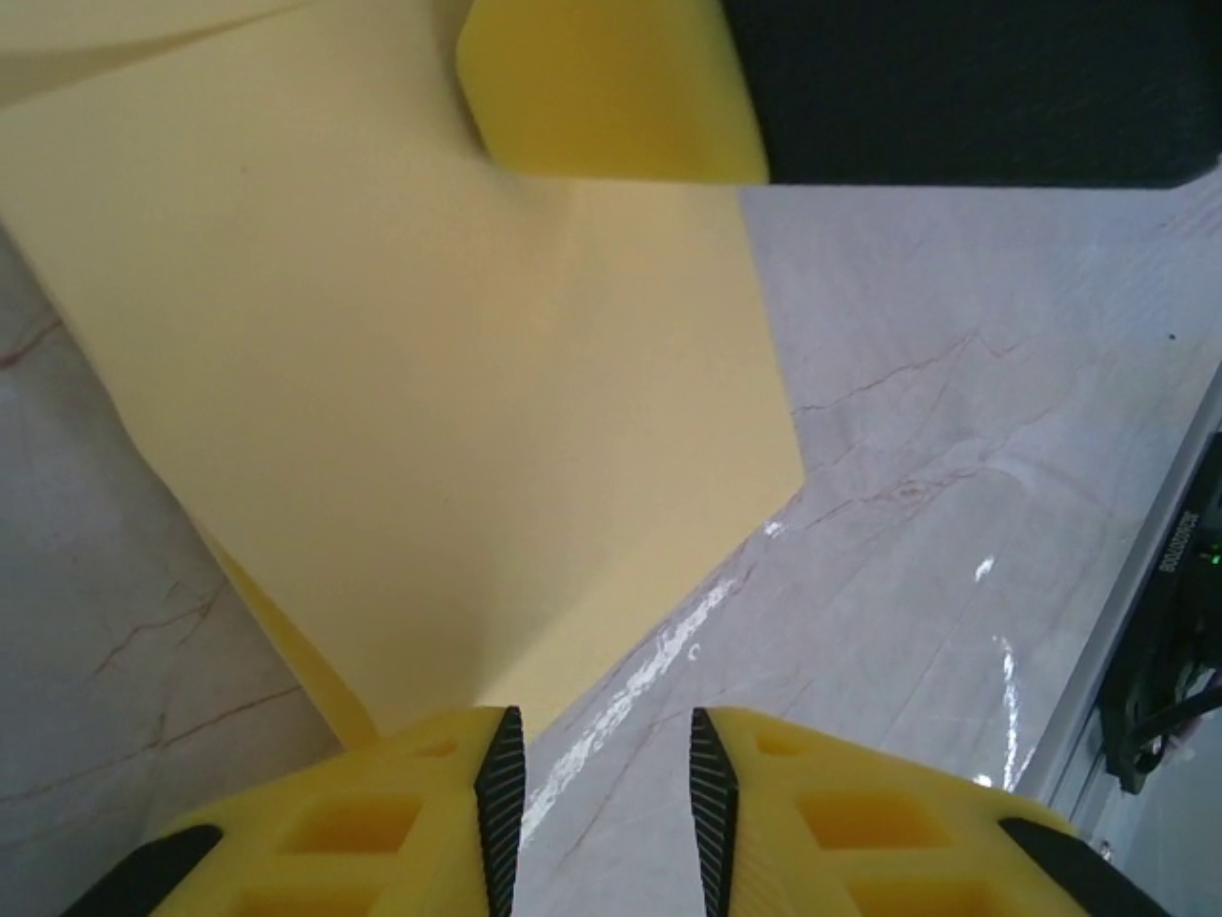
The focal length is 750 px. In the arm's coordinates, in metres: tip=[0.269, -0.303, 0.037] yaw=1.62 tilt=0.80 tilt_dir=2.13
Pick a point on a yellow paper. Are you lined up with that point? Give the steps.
Yellow paper: pixel (464, 400)
Spot straight below the gripper: (520, 701)
Error right in the picture: about -0.009 m
Error up in the picture: about 0.042 m
Picture right, in the arm's axes = (cos(yaw), sin(yaw)) = (cos(1.62), sin(1.62)) = (-0.049, 0.999)
Picture up, in the arm's axes = (-sin(yaw), cos(yaw)) = (-0.999, -0.049)
Move = error right * picture right + error up * picture up = -0.009 * (-0.049, 0.999) + 0.042 * (-0.999, -0.049) = (-0.042, -0.011) m
New position = tip + move = (0.269, -0.303) + (-0.042, -0.011) = (0.227, -0.314) m
Length of the move = sqrt((-0.042)^2 + (-0.011)^2) = 0.043 m
Lined up (within 0.02 m)? 0.043 >= 0.02, so no
